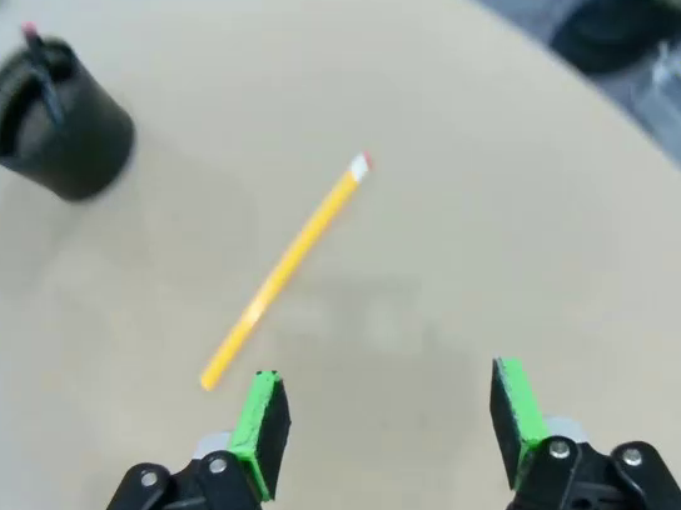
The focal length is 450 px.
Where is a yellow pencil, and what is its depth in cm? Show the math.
Position in the image: (347, 184)
Edges: (202, 385), (366, 156)
Size in pixels = sqrt((366 - 202)^2 + (385 - 156)^2) = 282 px
Physical size: about 18.7 cm
Distance = focal length * physical size / size in pixels = 450 * 18.7 / 282 = 29.8 cm
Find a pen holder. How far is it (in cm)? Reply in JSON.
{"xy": [74, 155], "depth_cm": 21.7}
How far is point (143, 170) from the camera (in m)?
0.280
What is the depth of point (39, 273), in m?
0.261
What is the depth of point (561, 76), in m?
0.331
